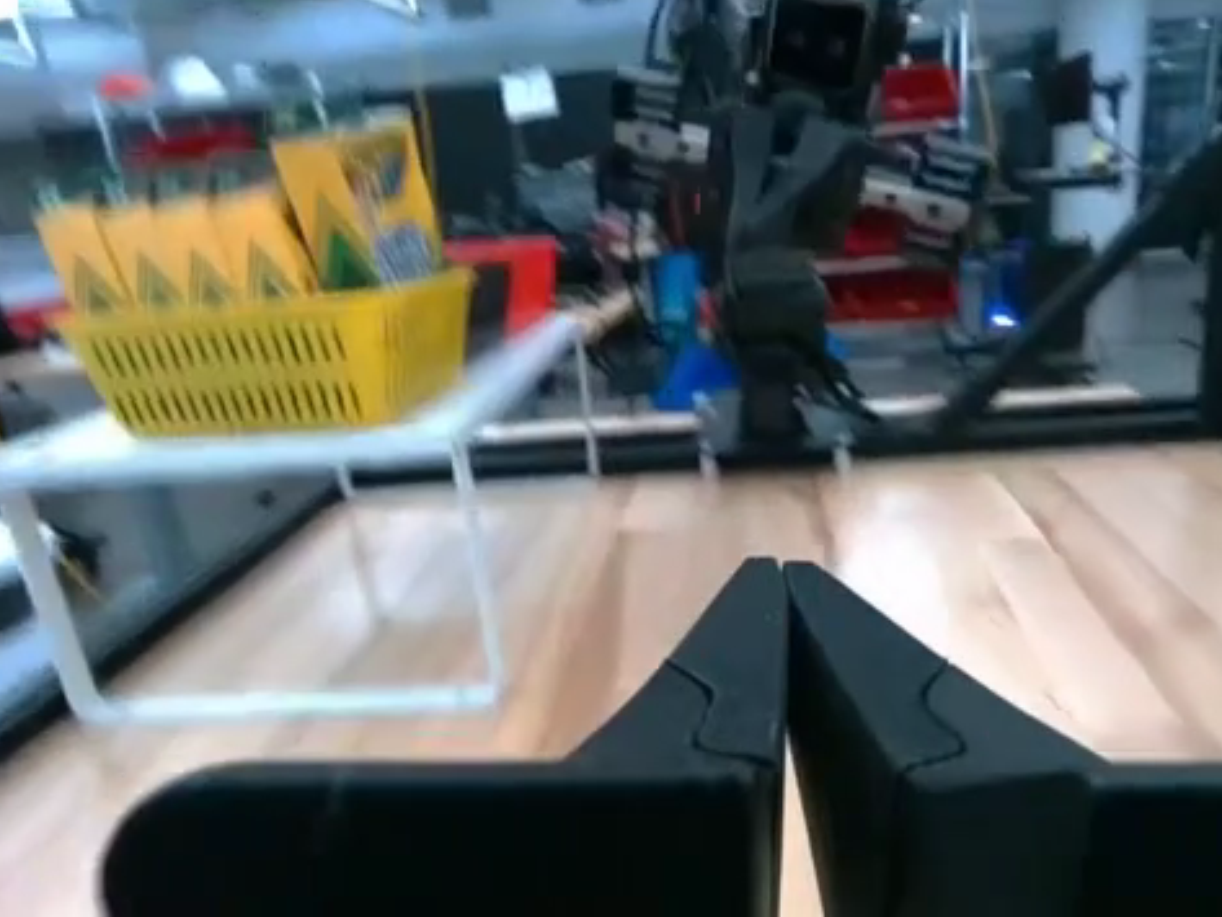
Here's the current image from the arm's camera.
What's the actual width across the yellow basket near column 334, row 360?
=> Probably around 5.8 cm.
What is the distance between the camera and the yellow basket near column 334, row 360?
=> Close to 35.1 cm.
